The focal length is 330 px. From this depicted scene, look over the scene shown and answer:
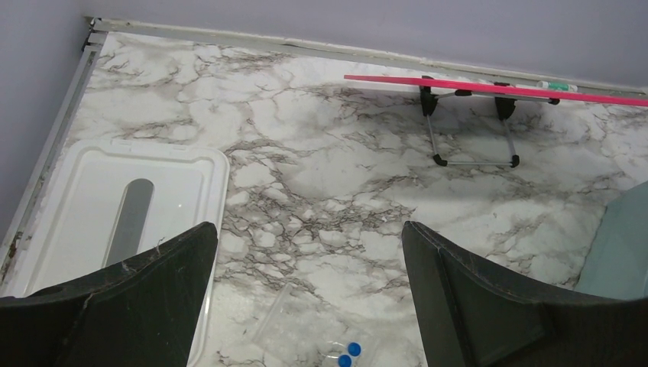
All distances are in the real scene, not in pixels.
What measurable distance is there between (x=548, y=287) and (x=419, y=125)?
524 millimetres

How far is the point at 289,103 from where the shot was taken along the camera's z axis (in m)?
0.546

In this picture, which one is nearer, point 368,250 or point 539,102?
point 368,250

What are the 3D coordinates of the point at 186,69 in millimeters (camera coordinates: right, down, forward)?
(-233, -195, 543)

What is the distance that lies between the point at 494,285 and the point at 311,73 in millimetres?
556

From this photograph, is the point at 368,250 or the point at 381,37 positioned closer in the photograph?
the point at 368,250

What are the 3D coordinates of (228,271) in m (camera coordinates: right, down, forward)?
(-0.127, 0.108, 0.422)

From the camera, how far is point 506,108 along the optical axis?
0.600 metres

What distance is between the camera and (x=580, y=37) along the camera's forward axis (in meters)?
0.603

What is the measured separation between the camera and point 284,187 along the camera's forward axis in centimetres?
48.3

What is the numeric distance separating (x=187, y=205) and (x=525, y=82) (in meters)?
0.679

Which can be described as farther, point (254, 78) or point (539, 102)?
point (539, 102)

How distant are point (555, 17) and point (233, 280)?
67.3 centimetres

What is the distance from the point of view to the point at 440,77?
2.093ft

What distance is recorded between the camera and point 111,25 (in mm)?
569

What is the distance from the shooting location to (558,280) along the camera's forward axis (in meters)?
0.492

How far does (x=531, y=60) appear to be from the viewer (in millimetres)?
651

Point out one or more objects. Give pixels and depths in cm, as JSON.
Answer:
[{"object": "black stand", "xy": [505, 108], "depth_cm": 60.2}, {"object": "white tray", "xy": [115, 222], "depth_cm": 41.0}]
